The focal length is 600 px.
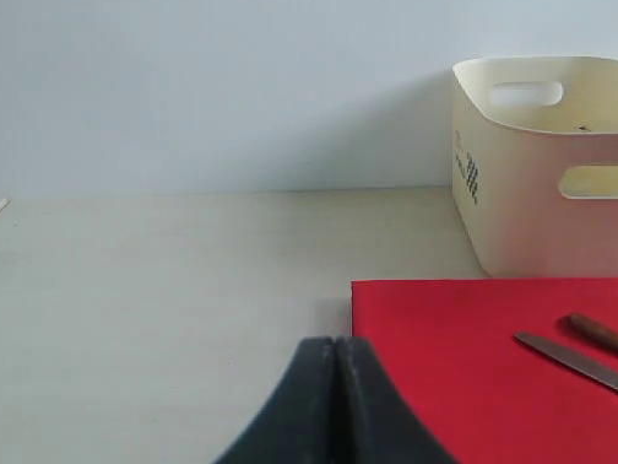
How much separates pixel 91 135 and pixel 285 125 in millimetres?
197

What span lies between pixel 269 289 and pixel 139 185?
0.248m

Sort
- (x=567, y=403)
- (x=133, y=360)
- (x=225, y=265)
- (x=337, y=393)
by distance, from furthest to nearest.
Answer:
(x=225, y=265), (x=133, y=360), (x=567, y=403), (x=337, y=393)

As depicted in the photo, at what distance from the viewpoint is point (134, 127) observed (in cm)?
61.9

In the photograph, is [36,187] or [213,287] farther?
[36,187]

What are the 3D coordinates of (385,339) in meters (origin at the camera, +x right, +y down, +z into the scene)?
(0.049, 0.068, 0.384)

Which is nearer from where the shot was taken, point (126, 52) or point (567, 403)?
point (567, 403)

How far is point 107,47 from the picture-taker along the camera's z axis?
58.0cm

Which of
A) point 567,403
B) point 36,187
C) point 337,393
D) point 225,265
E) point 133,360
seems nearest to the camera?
point 337,393

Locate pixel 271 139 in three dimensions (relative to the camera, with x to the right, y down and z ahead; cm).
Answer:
(-3.8, -9.5, 61.9)

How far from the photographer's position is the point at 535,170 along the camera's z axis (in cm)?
38.7

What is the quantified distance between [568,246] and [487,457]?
171mm

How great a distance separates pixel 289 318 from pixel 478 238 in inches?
6.36

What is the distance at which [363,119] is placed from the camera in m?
0.605

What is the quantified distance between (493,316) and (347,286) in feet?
0.393

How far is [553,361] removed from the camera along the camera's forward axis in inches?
14.26

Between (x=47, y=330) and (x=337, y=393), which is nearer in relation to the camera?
(x=337, y=393)

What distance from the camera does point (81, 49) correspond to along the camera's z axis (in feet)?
1.912

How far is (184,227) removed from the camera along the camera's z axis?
58.3 centimetres

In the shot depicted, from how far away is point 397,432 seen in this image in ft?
0.269

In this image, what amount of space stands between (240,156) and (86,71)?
0.166 m

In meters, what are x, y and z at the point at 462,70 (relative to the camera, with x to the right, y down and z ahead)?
(0.145, -0.152, 0.562)

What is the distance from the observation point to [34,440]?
14.14 inches
